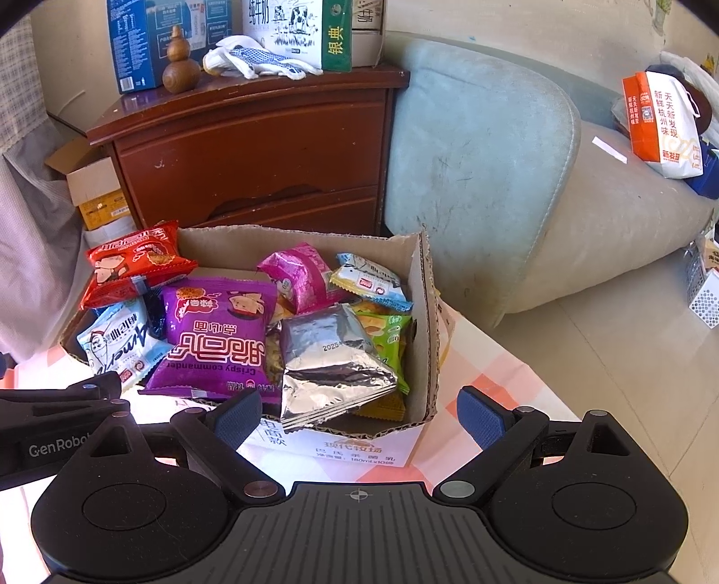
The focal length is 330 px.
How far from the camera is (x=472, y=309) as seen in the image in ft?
1.59

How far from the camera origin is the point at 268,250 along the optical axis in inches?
13.35

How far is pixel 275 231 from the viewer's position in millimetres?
324

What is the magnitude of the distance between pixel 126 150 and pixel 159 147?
5.3cm

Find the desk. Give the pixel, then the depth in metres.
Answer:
(494, 387), 0.282 metres

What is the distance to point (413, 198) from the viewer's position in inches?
21.21

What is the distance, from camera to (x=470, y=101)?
0.34 m

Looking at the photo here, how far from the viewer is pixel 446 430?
25.4 centimetres

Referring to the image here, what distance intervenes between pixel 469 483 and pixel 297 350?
0.16 meters

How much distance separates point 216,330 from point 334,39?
1.352 ft

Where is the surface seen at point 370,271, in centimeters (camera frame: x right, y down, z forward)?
(0.9, -3.4, 29.2)

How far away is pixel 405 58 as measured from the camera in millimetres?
417

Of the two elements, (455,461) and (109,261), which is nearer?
(109,261)

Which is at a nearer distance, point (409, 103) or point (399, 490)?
point (399, 490)

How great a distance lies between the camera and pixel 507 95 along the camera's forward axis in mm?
289

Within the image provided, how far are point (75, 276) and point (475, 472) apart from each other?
769 mm

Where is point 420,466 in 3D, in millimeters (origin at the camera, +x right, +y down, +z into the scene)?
(46, 119, 234)

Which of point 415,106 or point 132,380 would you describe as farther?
point 415,106
